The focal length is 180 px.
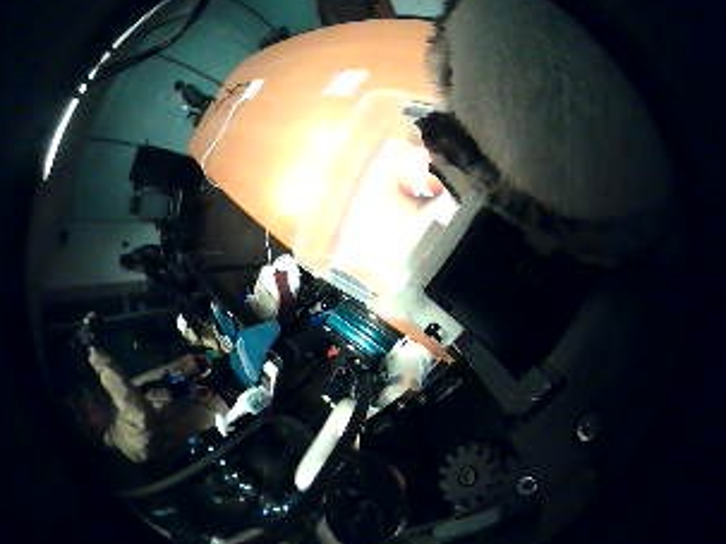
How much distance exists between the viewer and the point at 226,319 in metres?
0.59

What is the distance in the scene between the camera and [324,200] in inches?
15.01

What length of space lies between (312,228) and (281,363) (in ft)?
1.47

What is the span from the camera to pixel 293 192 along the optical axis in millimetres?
602

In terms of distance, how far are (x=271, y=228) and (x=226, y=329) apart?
46.6 centimetres

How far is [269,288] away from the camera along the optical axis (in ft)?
3.85

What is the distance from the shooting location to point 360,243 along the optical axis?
51.8cm

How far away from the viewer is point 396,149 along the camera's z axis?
1.516 ft

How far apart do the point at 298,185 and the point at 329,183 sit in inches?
11.96

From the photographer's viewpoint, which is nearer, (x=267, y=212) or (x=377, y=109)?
(x=377, y=109)

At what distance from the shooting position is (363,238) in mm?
515

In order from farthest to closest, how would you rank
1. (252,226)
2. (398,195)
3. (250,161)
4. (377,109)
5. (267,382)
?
1. (252,226)
2. (250,161)
3. (267,382)
4. (398,195)
5. (377,109)

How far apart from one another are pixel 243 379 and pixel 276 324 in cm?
30.1

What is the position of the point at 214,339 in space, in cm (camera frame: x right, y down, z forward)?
(-72.4, 33.6, 68.3)

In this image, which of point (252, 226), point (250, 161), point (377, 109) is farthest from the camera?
point (252, 226)

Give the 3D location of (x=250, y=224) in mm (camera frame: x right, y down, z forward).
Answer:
(-1297, -552, 1814)

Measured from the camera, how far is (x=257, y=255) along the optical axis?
1790 mm

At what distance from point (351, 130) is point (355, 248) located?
1.014 ft

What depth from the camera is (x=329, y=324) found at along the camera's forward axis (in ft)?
2.02

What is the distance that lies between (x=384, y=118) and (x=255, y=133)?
0.76 meters

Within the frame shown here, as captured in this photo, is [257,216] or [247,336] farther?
[257,216]

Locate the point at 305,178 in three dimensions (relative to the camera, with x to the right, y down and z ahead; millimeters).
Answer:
(-205, -337, 582)

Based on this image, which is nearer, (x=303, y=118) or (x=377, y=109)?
(x=377, y=109)
